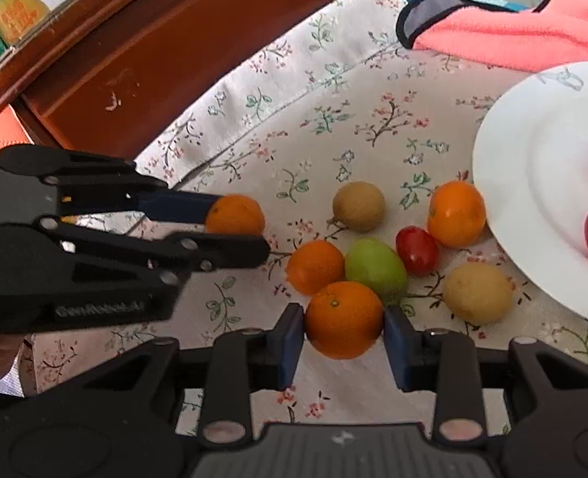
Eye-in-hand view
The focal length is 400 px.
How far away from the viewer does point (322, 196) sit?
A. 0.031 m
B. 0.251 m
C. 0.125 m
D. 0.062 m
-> B
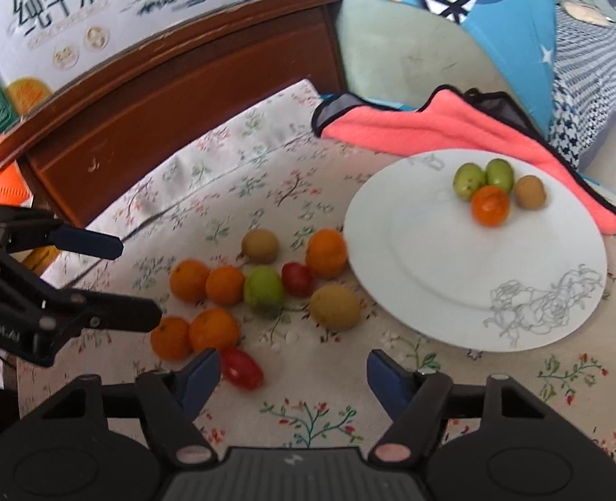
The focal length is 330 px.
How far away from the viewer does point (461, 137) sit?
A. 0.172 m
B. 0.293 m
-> B
